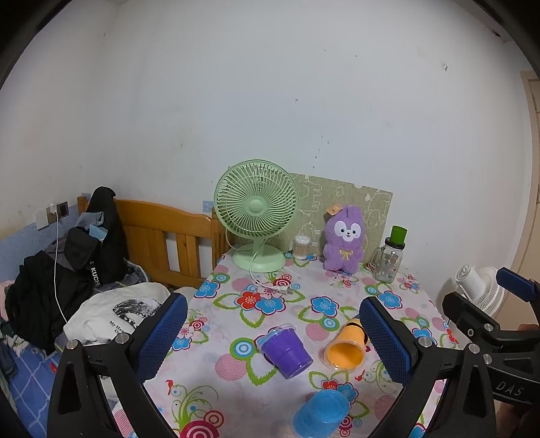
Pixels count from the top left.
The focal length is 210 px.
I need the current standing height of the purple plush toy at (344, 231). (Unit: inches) 7.4
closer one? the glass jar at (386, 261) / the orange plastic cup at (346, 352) orange plastic cup
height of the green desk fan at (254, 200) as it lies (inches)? 12.0
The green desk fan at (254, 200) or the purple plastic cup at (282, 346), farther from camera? green desk fan
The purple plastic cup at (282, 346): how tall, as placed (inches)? 2.7
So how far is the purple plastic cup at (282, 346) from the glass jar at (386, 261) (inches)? 18.3
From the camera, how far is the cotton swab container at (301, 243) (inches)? 27.6
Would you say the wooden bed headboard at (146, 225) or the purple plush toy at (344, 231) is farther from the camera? wooden bed headboard
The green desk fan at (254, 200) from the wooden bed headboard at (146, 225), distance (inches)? 22.3
